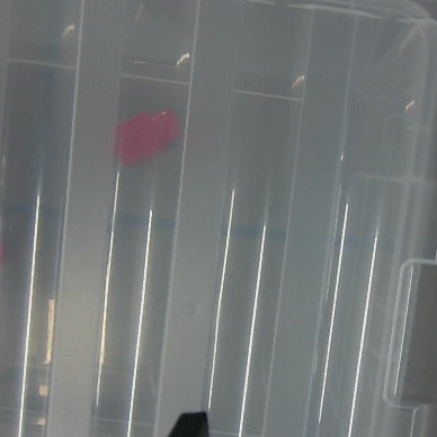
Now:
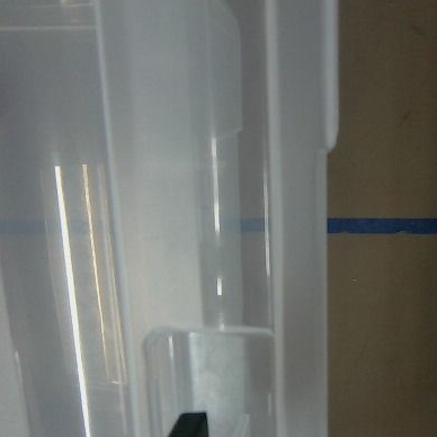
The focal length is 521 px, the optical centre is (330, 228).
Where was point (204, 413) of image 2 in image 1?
on the gripper
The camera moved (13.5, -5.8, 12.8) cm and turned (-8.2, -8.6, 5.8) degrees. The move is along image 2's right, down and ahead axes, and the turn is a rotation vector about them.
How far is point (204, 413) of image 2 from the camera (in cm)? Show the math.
Match in image 1: it moves with the camera, so can't triangulate
Estimated depth ≈ 15.0 cm
